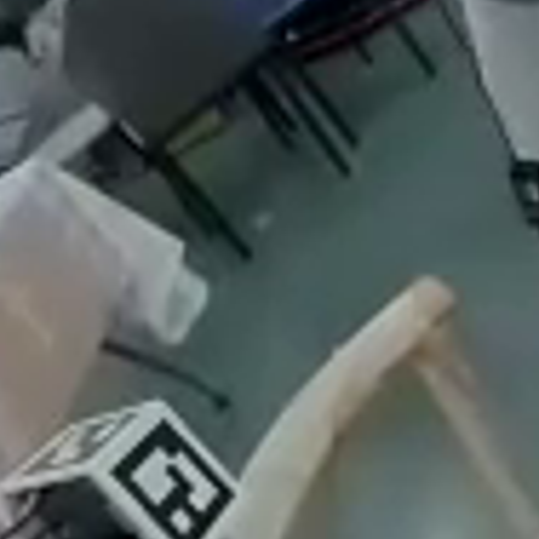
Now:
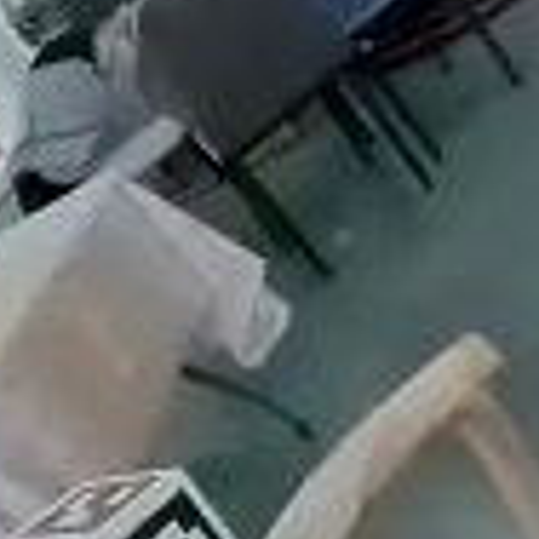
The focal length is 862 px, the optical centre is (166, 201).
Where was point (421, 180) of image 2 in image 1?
[338, 165]
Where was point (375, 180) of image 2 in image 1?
[295, 165]
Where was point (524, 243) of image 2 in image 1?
[431, 225]
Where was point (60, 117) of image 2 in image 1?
out of view
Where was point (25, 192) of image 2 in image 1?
out of view
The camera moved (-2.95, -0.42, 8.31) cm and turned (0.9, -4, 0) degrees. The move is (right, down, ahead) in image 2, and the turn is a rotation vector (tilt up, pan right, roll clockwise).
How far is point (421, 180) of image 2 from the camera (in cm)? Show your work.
In image 1: (338, 165)
Lens distortion: too large to triangulate
Depth by eye ≈ 199.9 cm
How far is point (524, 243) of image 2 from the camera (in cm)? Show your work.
In image 1: (431, 225)
Lens distortion: too large to triangulate
Depth by eye ≈ 161.7 cm
